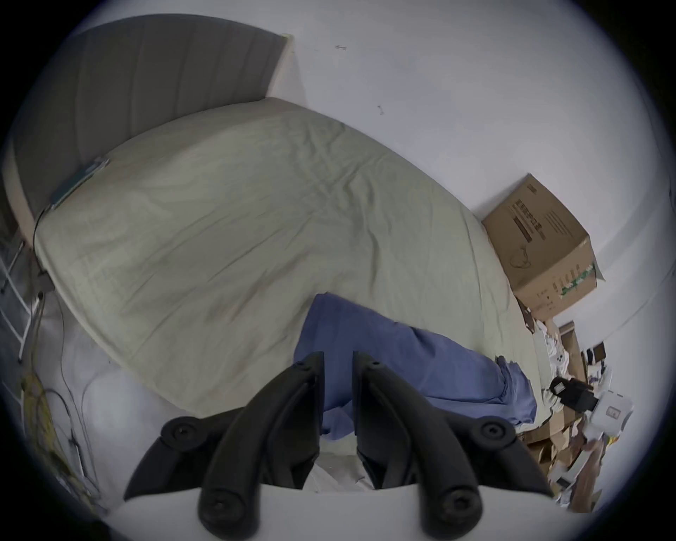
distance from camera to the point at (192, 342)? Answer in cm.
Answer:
Somewhere near 15.4 centimeters.
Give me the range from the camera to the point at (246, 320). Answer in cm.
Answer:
Maybe 19.3 centimeters.
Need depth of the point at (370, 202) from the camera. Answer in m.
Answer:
I'd say 0.449 meters.
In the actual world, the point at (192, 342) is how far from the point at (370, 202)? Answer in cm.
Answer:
I'd say 43.4 centimeters.
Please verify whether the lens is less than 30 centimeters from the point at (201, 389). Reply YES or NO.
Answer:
YES
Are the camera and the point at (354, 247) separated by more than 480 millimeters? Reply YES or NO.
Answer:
NO
